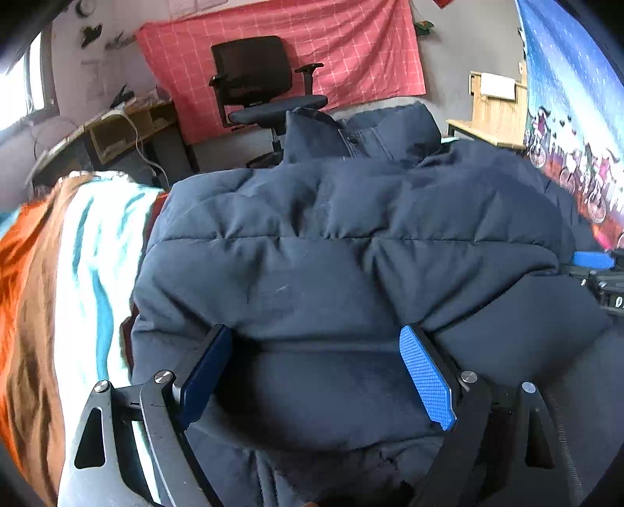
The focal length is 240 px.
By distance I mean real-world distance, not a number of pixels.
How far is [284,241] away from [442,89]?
7.201 feet

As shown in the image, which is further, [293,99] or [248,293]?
[293,99]

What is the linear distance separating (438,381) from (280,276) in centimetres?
8.0

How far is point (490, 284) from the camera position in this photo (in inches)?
3.78

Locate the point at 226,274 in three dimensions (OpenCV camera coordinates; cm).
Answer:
(-4.3, 0.5, 10.9)

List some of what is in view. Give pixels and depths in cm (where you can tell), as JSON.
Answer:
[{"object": "cluttered desk", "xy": [117, 129]}, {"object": "striped blanket", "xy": [90, 242]}, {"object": "navy puffer jacket", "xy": [332, 242], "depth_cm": 11.3}, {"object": "black office chair", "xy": [257, 78], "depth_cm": 101.5}]

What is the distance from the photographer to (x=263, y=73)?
100.8 centimetres

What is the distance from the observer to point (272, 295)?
0.109m

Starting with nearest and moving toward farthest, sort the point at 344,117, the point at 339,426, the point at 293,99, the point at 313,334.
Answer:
the point at 339,426, the point at 313,334, the point at 293,99, the point at 344,117

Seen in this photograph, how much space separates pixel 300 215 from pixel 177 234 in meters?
0.072

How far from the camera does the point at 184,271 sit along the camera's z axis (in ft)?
0.357

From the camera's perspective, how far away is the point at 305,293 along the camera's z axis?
10.7 cm

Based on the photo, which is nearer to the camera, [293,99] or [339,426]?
[339,426]

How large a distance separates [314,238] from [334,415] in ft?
0.269

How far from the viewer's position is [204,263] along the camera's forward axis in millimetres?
110

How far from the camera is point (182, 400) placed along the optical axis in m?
0.060

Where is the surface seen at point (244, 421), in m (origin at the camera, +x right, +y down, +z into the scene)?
(-0.032, 0.069, 0.085)

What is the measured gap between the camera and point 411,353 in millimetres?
94
